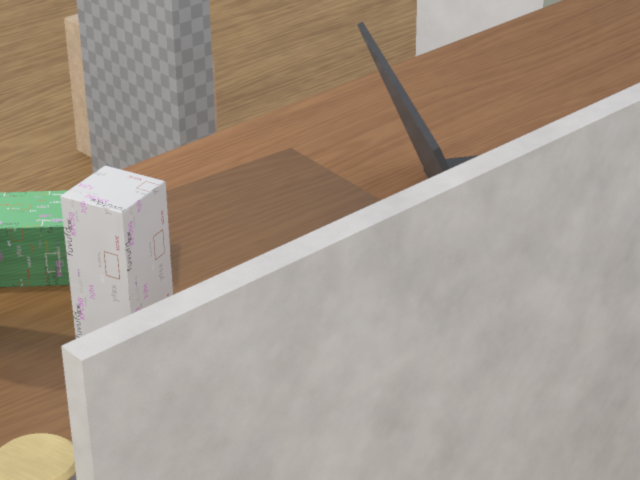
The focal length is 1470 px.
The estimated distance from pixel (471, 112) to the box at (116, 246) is 0.80 m.
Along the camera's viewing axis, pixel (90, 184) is 1.38 m out.
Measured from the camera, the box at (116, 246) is 1.35 m away.
